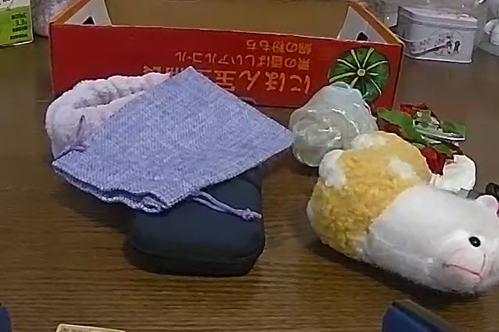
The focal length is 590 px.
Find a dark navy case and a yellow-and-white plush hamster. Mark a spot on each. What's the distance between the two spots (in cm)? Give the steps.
Dark navy case: at (200, 240), depth ≈ 29.6 cm
Yellow-and-white plush hamster: at (411, 221), depth ≈ 28.3 cm
Difference across the image ≈ 10.8 cm
Depth difference = 29.6 − 28.3 = 1.3 cm
Straight-line distance = √(difference across the image² + depth difference²) = √(10.8² + 1.3²) = 10.9 cm
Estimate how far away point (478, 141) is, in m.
0.49
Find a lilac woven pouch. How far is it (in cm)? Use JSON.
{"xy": [173, 139], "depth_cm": 37.2}
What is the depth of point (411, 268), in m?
0.28
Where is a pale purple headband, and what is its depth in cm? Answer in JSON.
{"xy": [83, 112], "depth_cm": 37.8}
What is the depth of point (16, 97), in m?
0.54
